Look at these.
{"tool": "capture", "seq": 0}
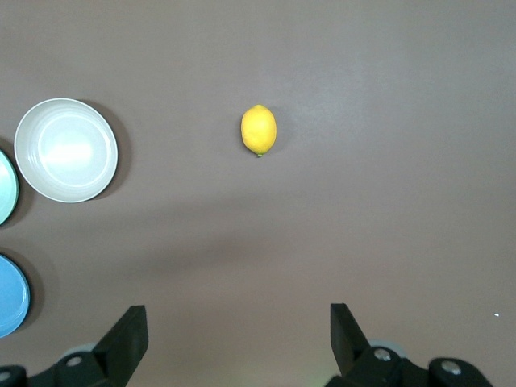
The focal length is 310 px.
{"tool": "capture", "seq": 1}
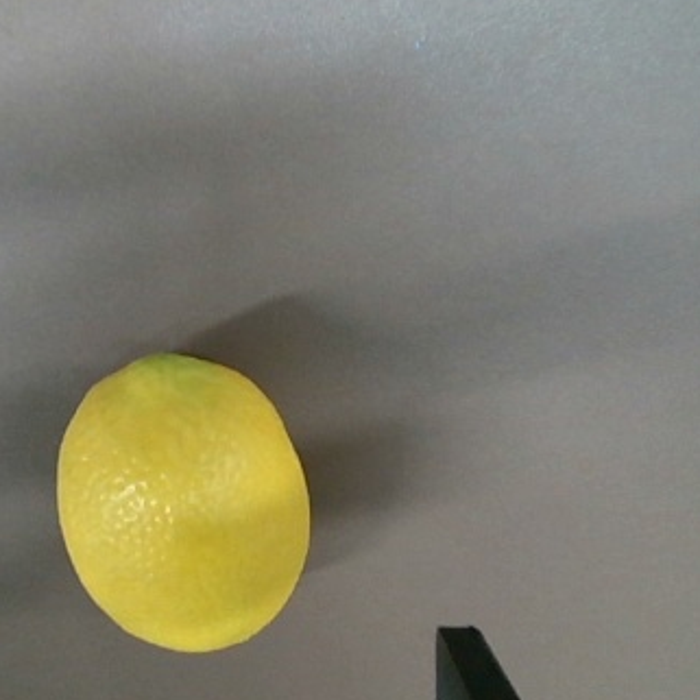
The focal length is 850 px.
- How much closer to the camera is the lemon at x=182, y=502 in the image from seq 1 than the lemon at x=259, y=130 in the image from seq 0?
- 34.6 cm
